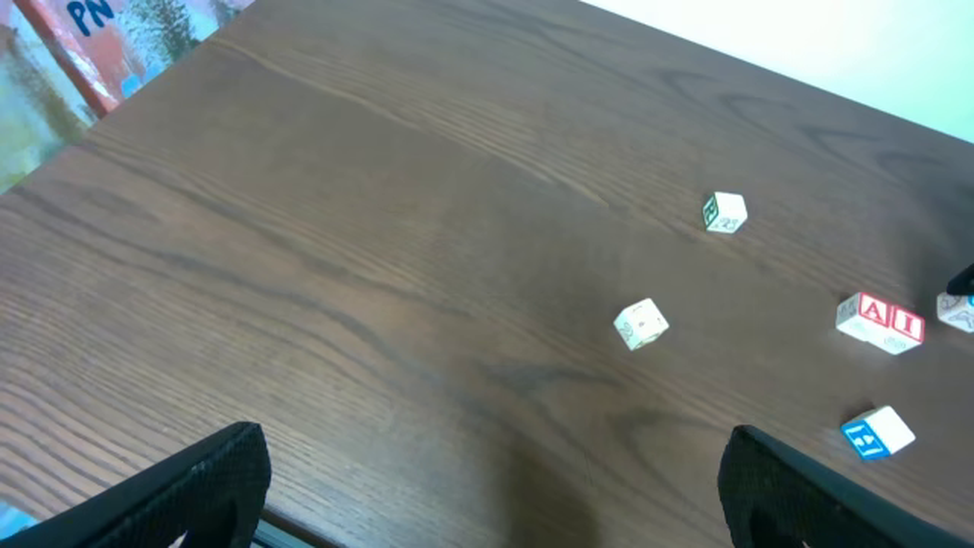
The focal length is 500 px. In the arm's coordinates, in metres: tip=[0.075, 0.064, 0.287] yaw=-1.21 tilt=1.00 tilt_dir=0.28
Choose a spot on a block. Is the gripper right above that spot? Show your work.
Block: pixel (877, 433)
Spot straight below the gripper: (436, 534)
Gap right in the image ≈ 0.349 m
Gap up in the image ≈ 0.076 m
Image right, in the arm's axes = (cos(yaw), sin(yaw)) = (cos(-1.21), sin(-1.21)) = (0.353, -0.936)
Image up, in the arm's axes = (-sin(yaw), cos(yaw)) = (0.936, 0.353)
Move = gap right × image right + gap up × image up = 0.349 × (0.353, -0.936) + 0.076 × (0.936, 0.353) = (0.194, -0.300) m
Goal = tip + move = (0.075, 0.064) + (0.194, -0.300) = (0.269, -0.236) m
Length of the move = √(0.194² + (-0.300)²) = 0.357 m
Lined up (within 0.02 m)? 0.357 ≥ 0.02, so no
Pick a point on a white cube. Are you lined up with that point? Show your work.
White cube: pixel (641, 324)
Spot straight below the gripper: (436, 534)
Gap right in the image ≈ 0.164 m
Gap up in the image ≈ 0.163 m
Image right, in the arm's axes = (cos(yaw), sin(yaw)) = (cos(-1.21), sin(-1.21)) = (0.353, -0.936)
Image up, in the arm's axes = (-sin(yaw), cos(yaw)) = (0.936, 0.353)
Move = gap right × image right + gap up × image up = 0.164 × (0.353, -0.936) + 0.163 × (0.936, 0.353) = (0.210, -0.096) m
Goal = tip + move = (0.075, 0.064) + (0.210, -0.096) = (0.285, -0.032) m
Length of the move = √(0.210² + (-0.096)²) = 0.231 m
Lined up (within 0.02 m)? 0.231 ≥ 0.02, so no
